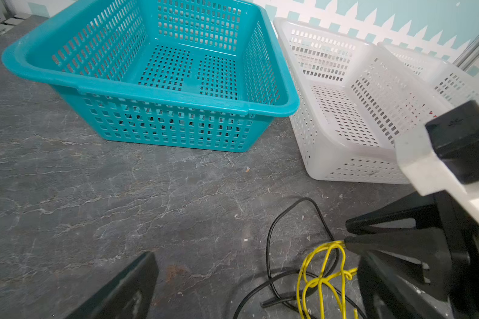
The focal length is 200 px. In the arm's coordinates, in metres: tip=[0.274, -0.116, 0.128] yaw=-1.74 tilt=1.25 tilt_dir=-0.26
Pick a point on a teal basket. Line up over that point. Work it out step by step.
Teal basket: at (160, 56)
Going straight down, the gripper lands at: (219, 312)
Offset right in the image ≈ -0.162 m
Offset up in the image ≈ 0.379 m
Image right, in the arm's axes = (cos(yaw), sin(yaw)) = (cos(-1.74), sin(-1.74)) = (-0.168, -0.986)
Image up, in the arm's axes = (-sin(yaw), cos(yaw)) = (0.986, -0.168)
Move = offset right · image right + offset up · image up = -0.162 · (-0.168, -0.986) + 0.379 · (0.986, -0.168) = (0.401, 0.096) m
Target = tip + move = (0.274, -0.116) + (0.401, 0.096) = (0.675, -0.020) m
Length of the move = √(0.401² + 0.096²) = 0.412 m
Lined up before moving (within 0.02 m)? 0.412 ≥ 0.02, so no
